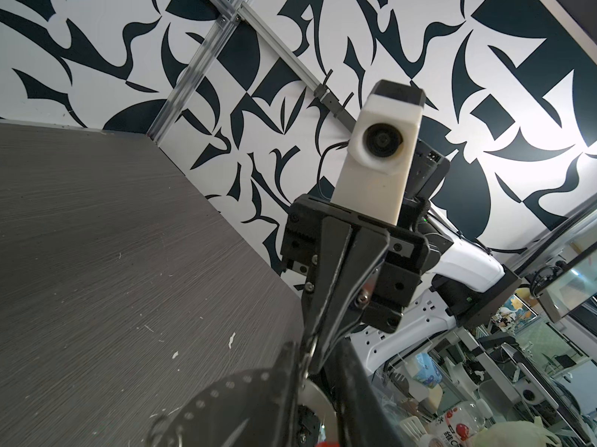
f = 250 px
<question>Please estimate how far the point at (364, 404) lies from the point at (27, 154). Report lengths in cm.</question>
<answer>66.1 cm.</answer>
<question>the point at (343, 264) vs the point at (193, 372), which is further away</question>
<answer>The point at (193, 372).</answer>
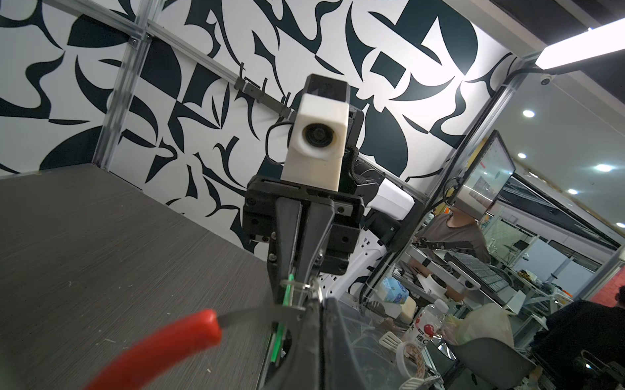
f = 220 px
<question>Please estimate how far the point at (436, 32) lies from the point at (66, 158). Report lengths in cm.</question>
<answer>114.6 cm.</answer>
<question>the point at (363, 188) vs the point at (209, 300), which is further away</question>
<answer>The point at (209, 300).</answer>
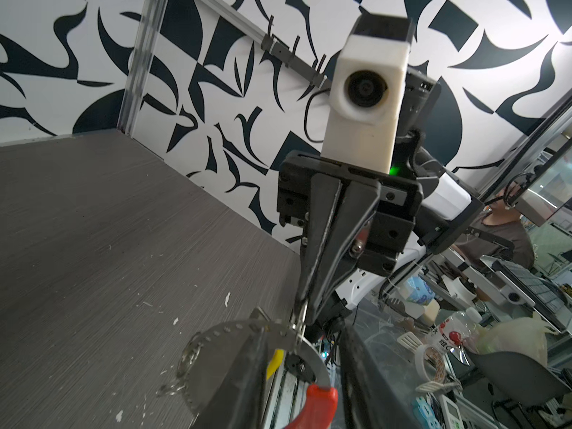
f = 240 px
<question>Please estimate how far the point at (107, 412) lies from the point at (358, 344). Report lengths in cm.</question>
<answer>41.1 cm.</answer>
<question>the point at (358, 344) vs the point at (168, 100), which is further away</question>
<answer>The point at (168, 100).</answer>
